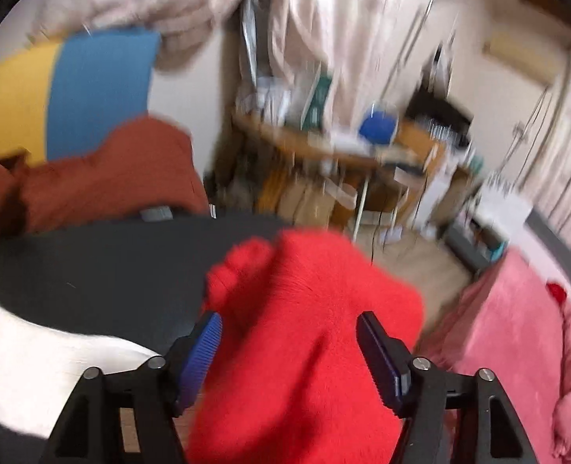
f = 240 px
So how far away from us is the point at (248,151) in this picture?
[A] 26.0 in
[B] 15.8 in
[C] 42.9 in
C
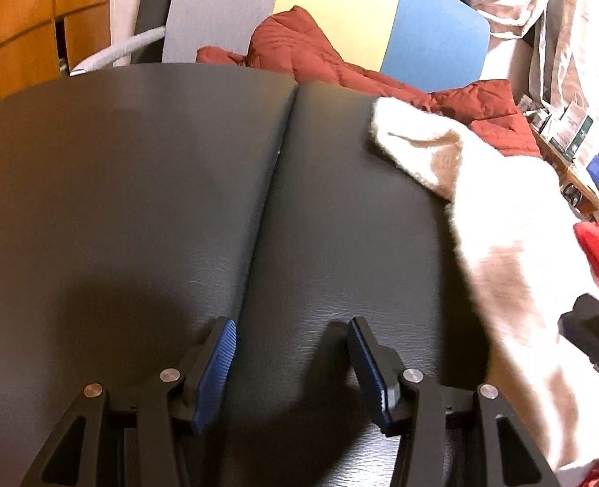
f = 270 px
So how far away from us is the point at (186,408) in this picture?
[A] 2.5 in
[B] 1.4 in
A
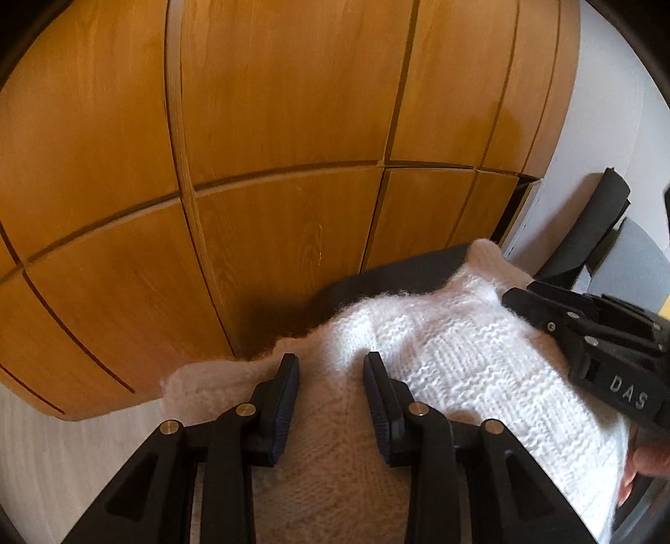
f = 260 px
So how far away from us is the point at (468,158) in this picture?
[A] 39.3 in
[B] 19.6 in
B
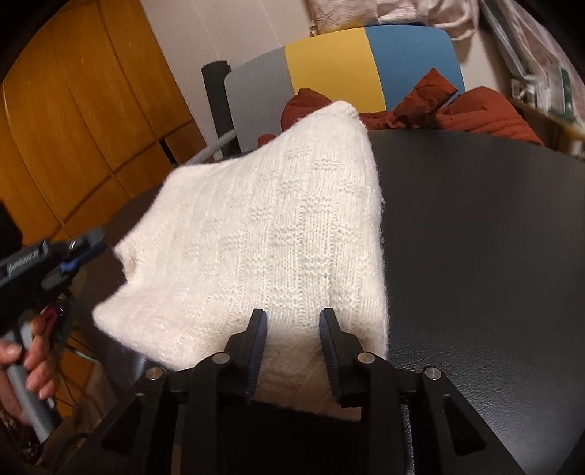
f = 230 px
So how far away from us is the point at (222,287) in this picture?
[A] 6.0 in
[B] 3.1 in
A
